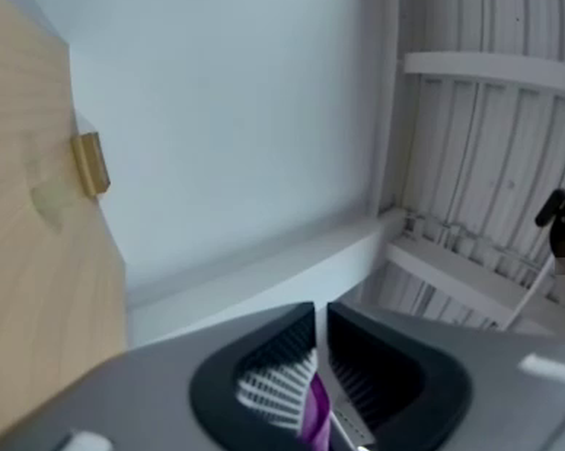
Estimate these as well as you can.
Input: how far away is the spot at pixel (x=197, y=121) from the camera in this shot
I need it in metres. Round it. Answer in a sentence.
Output: The spot at pixel (x=197, y=121) is at a depth of 0.86 meters.
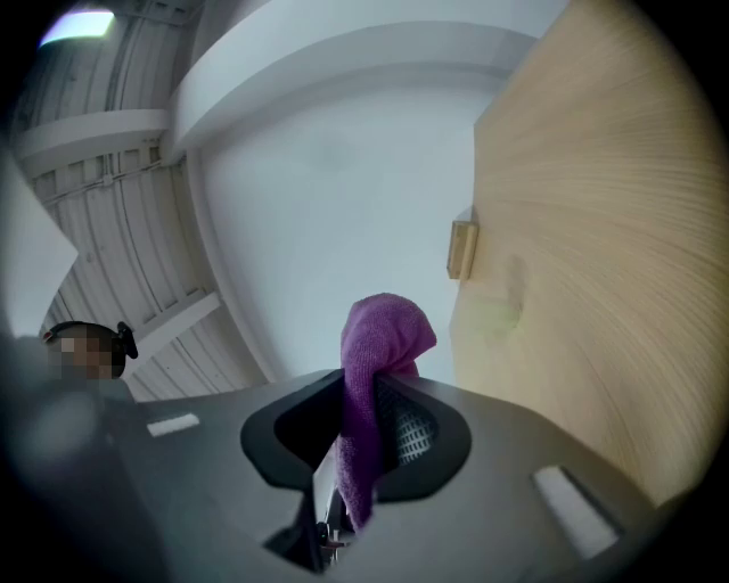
Input: how far away is the spot at pixel (x=295, y=287) from the camera in this shot
I need it in metres. Round it. Answer in a sentence.
Output: The spot at pixel (x=295, y=287) is at a depth of 1.08 meters.
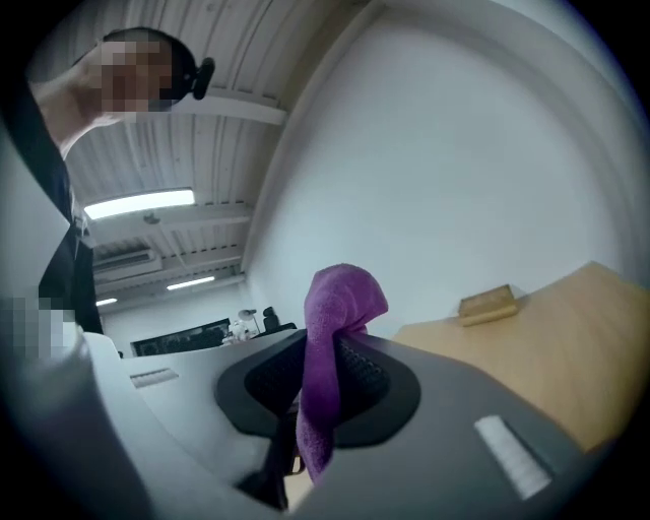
Input: how far away is the spot at pixel (x=191, y=304) from the camera in this shot
I need it in metres. Round it. Answer in a sentence.
Output: The spot at pixel (x=191, y=304) is at a depth of 3.06 meters.
